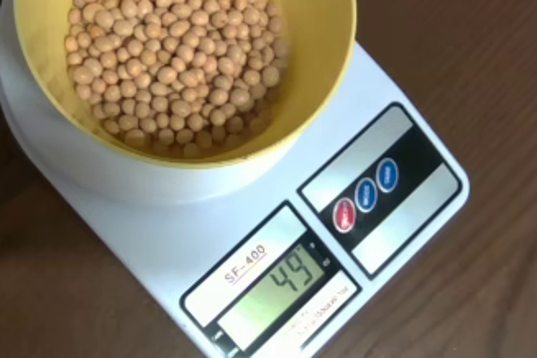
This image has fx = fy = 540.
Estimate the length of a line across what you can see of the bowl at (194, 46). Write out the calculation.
Actual size ≈ 11.4 cm
Opposite edges: (22, 46), (352, 46)
Size in pixels = 352 − 22 = 330 px
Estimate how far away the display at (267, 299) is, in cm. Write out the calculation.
Actual size ≈ 5.2 cm
Opposite edges: (230, 335), (312, 258)
Size in pixels = √((312 − 230)² + (335 − 258)²) = 112 px
Distance from the camera = focal length × actual size ÷ size in pixels = 540 × 5.2 ÷ 112 = 25.1 cm
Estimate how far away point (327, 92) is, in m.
0.186
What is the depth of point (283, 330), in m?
0.241
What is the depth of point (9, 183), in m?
0.255
